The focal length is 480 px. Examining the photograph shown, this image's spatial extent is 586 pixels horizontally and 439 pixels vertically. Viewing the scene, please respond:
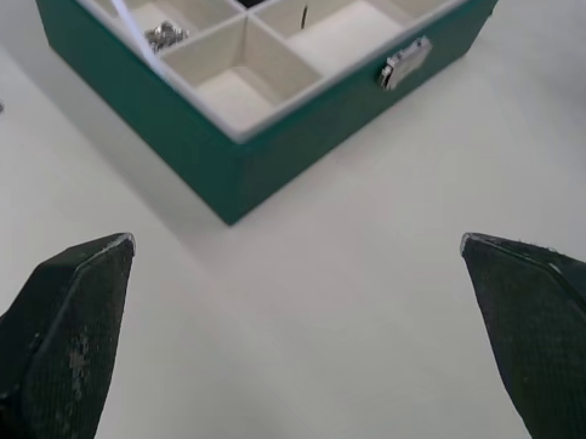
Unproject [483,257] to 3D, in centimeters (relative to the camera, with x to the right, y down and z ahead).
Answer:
(3.8, 0.8, 9.8)

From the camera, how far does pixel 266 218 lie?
246 mm

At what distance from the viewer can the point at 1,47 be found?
0.887 ft

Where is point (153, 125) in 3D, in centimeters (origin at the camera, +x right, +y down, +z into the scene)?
(-6.9, -4.6, 23.0)

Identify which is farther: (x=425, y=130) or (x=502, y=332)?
(x=425, y=130)

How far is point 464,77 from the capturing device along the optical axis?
328 millimetres

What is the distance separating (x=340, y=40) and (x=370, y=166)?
10.7 cm

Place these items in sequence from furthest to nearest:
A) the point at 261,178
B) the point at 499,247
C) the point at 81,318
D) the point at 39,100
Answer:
the point at 39,100 > the point at 261,178 > the point at 499,247 > the point at 81,318

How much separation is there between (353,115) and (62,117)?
0.159 meters

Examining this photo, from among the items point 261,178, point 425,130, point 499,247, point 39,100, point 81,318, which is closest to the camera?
point 81,318

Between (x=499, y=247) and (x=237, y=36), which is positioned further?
(x=237, y=36)

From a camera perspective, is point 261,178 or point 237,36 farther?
point 237,36

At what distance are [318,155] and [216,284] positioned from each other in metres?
0.089

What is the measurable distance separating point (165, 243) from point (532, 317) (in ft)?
0.583

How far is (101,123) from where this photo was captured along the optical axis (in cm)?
25.4

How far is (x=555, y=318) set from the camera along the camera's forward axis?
0.076 m

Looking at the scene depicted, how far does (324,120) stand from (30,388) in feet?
0.623

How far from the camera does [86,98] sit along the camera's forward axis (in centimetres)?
26.1

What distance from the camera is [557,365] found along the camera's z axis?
7.5 centimetres

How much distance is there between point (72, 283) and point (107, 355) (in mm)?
20

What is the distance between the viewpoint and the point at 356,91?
9.17 inches

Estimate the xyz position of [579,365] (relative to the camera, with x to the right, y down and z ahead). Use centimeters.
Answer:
(4.0, 2.1, 7.0)

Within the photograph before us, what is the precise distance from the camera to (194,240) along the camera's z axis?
23.1 centimetres
